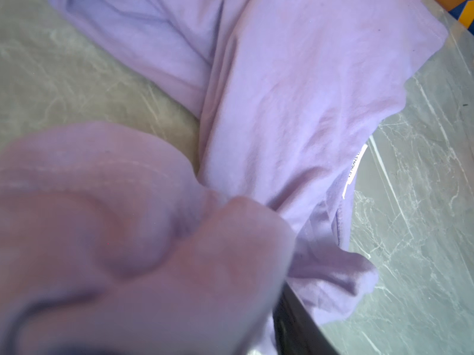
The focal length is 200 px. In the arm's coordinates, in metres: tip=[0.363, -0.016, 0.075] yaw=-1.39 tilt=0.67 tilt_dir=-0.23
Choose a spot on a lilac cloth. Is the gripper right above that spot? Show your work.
Lilac cloth: at (289, 74)
Spot straight below the gripper: (204, 257)
Error right in the image ≈ 0.057 m
Error up in the image ≈ 0.129 m
Image right, in the arm's axes = (cos(yaw), sin(yaw)) = (cos(-1.39), sin(-1.39)) = (0.180, -0.984)
Image up, in the arm's axes = (-sin(yaw), cos(yaw)) = (0.984, 0.180)
Move = error right × image right + error up × image up = 0.057 × (0.180, -0.984) + 0.129 × (0.984, 0.180) = (0.137, -0.033) m
Target = tip + move = (0.363, -0.016) + (0.137, -0.033) = (0.500, -0.049) m
Length of the move = √(0.137² + (-0.033)²) = 0.141 m
Lined up (within 0.02 m)? 0.141 ≥ 0.02, so no
